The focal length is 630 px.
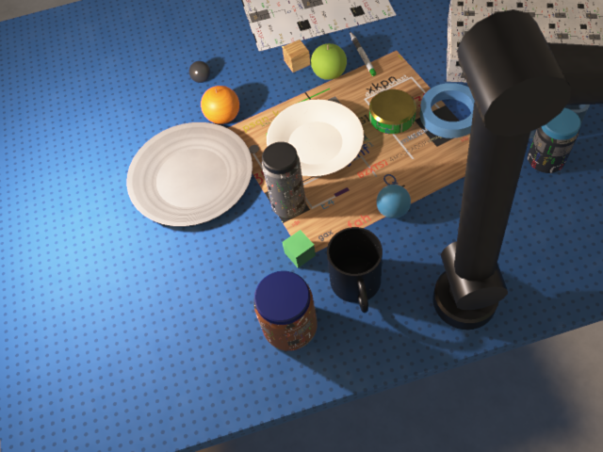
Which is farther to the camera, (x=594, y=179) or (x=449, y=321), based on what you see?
(x=594, y=179)

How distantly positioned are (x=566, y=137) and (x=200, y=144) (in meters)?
0.633

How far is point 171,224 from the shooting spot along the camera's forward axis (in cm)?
106.1

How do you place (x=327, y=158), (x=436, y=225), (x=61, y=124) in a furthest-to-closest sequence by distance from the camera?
1. (x=61, y=124)
2. (x=327, y=158)
3. (x=436, y=225)

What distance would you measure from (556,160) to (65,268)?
33.16 inches

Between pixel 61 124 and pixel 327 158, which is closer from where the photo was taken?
pixel 327 158

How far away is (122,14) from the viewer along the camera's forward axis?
1382mm

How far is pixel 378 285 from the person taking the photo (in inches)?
38.32

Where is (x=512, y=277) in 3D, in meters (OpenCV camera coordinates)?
(0.331, 0.081, 0.982)

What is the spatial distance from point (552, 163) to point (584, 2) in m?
0.377

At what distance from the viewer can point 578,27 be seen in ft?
3.815

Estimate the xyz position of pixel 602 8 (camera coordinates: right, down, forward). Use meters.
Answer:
(0.569, -0.410, 1.182)

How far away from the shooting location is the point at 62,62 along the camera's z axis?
51.96 inches

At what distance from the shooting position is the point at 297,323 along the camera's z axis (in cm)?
87.0

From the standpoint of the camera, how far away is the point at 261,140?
3.822 ft

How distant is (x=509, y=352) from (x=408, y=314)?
990 millimetres

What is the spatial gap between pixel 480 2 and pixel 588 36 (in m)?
0.211

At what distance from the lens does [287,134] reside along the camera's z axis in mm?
1159

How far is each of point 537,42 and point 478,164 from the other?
0.144 m

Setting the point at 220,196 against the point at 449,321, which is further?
the point at 220,196

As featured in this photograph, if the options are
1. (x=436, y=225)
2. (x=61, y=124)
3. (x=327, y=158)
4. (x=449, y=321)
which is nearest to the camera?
(x=449, y=321)

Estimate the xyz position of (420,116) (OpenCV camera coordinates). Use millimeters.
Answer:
(220, -202, 1154)

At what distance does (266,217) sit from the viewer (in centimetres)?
107.8
